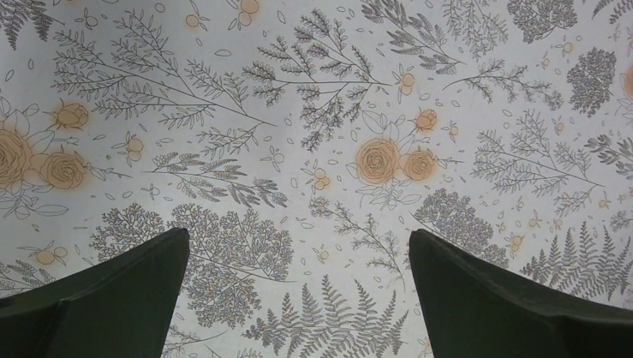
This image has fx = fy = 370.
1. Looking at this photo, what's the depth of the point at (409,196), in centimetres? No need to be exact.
33 centimetres.
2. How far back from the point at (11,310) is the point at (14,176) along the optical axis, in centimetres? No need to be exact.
Just about 18 centimetres.
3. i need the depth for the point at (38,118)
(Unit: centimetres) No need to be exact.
The camera is 24 centimetres from the point at (38,118).
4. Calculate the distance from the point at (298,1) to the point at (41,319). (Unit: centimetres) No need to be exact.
Estimated: 27 centimetres.
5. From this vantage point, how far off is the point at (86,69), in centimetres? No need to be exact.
That's 25 centimetres.
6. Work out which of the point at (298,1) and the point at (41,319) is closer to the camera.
Should be the point at (41,319).
